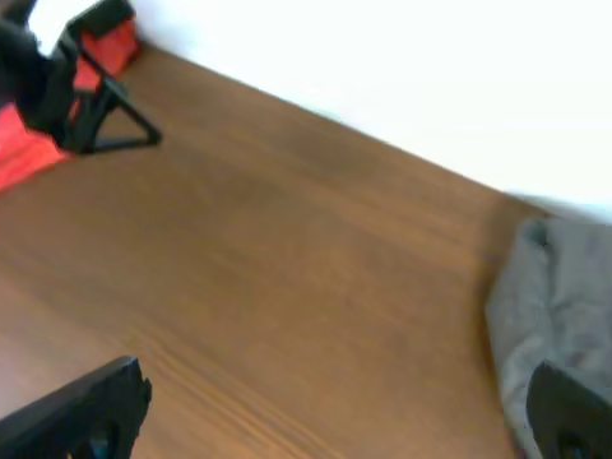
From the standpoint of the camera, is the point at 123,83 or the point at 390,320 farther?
the point at 123,83

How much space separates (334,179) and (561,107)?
290mm

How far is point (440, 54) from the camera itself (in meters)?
0.459

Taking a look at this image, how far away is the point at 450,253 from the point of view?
1.712 feet

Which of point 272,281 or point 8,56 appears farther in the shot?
point 272,281

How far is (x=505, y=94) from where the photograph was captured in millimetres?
451

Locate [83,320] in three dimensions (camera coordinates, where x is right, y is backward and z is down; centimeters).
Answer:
(-25.2, -48.8, 10.4)

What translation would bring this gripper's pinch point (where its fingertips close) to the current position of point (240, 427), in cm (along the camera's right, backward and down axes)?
(-7.3, -33.1, 16.7)

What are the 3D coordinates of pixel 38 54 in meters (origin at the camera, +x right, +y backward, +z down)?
(-0.211, -0.342, -0.139)

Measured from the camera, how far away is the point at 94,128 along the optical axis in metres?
0.350

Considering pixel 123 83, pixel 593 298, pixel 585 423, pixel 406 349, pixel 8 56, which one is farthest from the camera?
pixel 123 83

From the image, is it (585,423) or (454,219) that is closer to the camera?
(585,423)

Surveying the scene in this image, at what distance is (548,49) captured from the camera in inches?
15.36

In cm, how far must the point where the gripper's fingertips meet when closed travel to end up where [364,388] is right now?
37.7

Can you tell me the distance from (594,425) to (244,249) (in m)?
0.480

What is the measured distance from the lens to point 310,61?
0.574 m

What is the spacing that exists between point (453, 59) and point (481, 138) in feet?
0.372

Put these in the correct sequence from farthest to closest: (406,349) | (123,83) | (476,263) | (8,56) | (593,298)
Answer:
(123,83) → (476,263) → (406,349) → (593,298) → (8,56)

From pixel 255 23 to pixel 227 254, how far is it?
12.66 inches

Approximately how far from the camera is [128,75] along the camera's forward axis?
0.700 metres

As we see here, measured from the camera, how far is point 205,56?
2.256 feet

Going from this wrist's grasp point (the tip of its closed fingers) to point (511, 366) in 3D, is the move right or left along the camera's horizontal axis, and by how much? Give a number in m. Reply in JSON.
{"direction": "right", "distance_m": 0.188}

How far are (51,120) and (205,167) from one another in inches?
10.32

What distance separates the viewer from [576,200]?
504 mm

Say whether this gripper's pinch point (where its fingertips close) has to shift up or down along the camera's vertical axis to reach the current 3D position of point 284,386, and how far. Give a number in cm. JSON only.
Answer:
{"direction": "down", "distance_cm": 13.4}

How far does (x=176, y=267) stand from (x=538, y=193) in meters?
0.479

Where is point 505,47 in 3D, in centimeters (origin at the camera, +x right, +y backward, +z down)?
(20.8, -41.3, -18.9)
